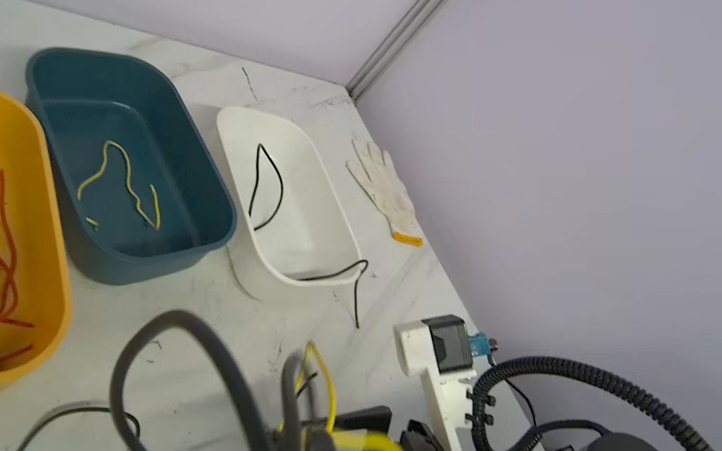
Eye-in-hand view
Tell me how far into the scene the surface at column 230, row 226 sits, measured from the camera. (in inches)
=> 19.2 in
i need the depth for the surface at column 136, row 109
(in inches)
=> 21.7 in
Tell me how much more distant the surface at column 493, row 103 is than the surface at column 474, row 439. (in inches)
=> 21.3 in
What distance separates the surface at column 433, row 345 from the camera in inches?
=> 13.2 in
